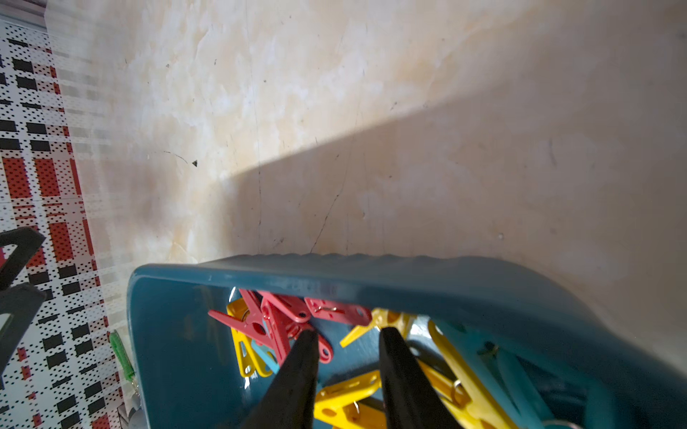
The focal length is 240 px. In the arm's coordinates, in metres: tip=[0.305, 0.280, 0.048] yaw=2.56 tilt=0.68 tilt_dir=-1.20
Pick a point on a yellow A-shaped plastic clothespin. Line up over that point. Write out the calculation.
Yellow A-shaped plastic clothespin: pixel (340, 410)
Spot straight below the gripper: (375, 319)
Gap right in the image ≈ -0.021 m
Gap up in the image ≈ -0.056 m
Image right, in the arm's axes = (cos(yaw), sin(yaw)) = (cos(2.56), sin(2.56)) = (-0.836, 0.549)
Image up, in the arm's axes = (-sin(yaw), cos(yaw)) = (-0.549, -0.836)
Move = gap right · image right + gap up · image up = -0.021 · (-0.836, 0.549) + (-0.056) · (-0.549, -0.836) = (0.048, 0.035) m
New position = tip + move = (0.305, 0.280) + (0.048, 0.035) = (0.353, 0.315) m
Length of the move = √(0.048² + 0.035²) = 0.059 m
Already lined up (within 0.02 m)? 0.059 ≥ 0.02, so no
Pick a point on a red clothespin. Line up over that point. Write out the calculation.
Red clothespin: pixel (349, 317)
Spot straight below the gripper: (375, 319)
Gap right in the image ≈ -0.013 m
Gap up in the image ≈ -0.002 m
Image right, in the arm's axes = (cos(yaw), sin(yaw)) = (cos(2.56), sin(2.56)) = (-0.836, 0.549)
Image up, in the arm's axes = (-sin(yaw), cos(yaw)) = (-0.549, -0.836)
Move = gap right · image right + gap up · image up = -0.013 · (-0.836, 0.549) + (-0.002) · (-0.549, -0.836) = (0.012, -0.005) m
New position = tip + move = (0.305, 0.280) + (0.012, -0.005) = (0.317, 0.275) m
Length of the move = √(0.012² + (-0.005)²) = 0.013 m
Already lined up (within 0.02 m)? 0.013 < 0.02, so yes
